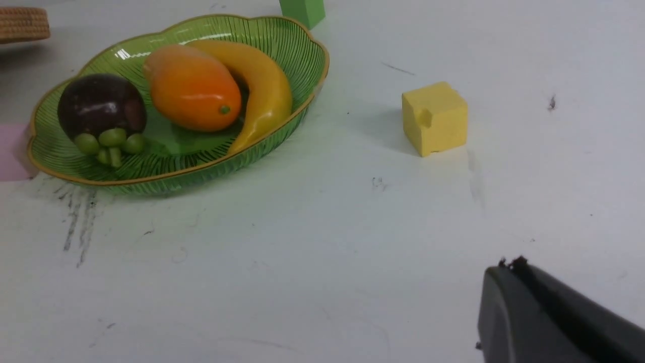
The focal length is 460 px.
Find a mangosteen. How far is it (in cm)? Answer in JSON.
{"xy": [102, 107], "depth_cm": 34.2}
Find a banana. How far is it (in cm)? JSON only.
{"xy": [252, 66], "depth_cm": 38.0}
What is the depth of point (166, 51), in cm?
37.7
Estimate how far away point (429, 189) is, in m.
0.30
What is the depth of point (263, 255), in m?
0.28
